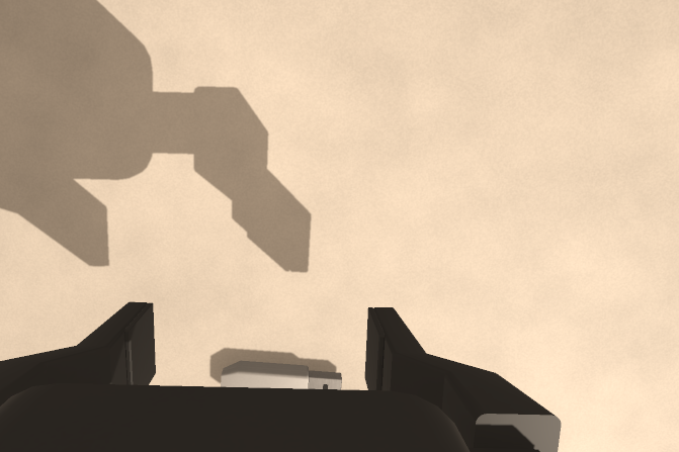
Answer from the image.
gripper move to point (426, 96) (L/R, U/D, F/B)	right by 5.2 cm, up by 7.1 cm, forward by 2.9 cm
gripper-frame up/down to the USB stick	down by 2.6 cm
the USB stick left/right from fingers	right by 0.4 cm
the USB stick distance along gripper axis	2.5 cm
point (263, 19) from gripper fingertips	9.8 cm
